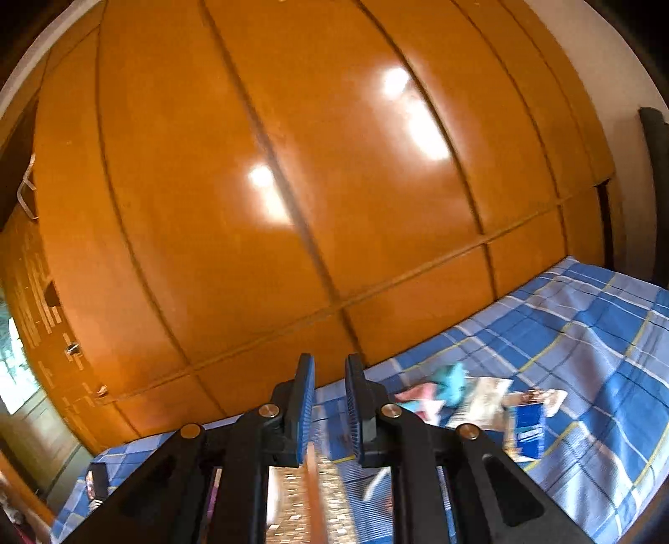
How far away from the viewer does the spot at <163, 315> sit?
I'd estimate 51 cm.
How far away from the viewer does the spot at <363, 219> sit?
I'd estimate 51 cm.
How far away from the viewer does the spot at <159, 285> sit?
I'd estimate 49 cm.
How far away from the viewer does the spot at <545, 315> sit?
I'd estimate 41 cm.
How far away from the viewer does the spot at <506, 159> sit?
I'd estimate 50 cm.
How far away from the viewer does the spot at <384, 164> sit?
I'd estimate 48 cm.
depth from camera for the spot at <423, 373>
That's 46 cm.
